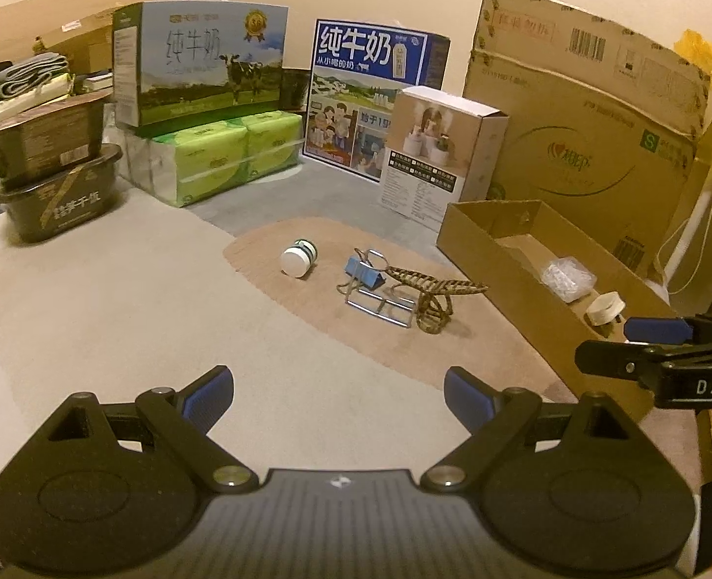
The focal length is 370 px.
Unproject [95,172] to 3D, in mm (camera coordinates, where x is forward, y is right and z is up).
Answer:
(378, -346, 156)

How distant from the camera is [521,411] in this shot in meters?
0.083

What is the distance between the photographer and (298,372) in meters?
0.290

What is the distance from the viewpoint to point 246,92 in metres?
0.518

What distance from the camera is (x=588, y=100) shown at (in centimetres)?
40.6

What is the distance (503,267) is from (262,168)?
1.323 feet

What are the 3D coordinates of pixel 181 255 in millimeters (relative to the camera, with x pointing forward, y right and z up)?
(383, -199, 39)

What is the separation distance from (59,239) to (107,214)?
0.085 m

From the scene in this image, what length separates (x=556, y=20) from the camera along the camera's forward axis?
375 mm

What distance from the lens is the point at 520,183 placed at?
53.7cm

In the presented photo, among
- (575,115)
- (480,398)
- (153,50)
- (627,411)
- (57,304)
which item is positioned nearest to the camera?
(480,398)

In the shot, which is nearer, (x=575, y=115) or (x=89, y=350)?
(x=89, y=350)

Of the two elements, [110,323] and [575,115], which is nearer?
[110,323]

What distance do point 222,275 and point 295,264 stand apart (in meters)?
0.079

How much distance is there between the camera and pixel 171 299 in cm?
32.6

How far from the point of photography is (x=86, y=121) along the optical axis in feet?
1.116

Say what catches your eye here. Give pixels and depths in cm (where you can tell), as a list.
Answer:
- woven metal stand [430,292]: 34.0 cm
- shallow cardboard tray [487,251]: 39.4 cm
- wire rack [381,307]
- white box [440,153]: 45.7 cm
- big cardboard box [585,118]: 42.4 cm
- blue binder clip [365,274]: 38.9 cm

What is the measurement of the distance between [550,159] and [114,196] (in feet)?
2.244
